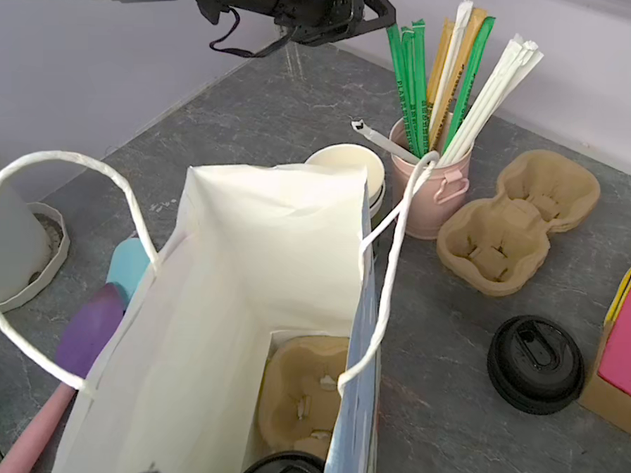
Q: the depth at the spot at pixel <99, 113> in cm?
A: 80.8
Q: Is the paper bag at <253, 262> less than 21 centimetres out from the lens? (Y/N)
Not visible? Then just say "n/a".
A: N
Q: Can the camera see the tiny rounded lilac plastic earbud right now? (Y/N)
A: N
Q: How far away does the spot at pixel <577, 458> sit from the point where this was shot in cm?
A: 40.7
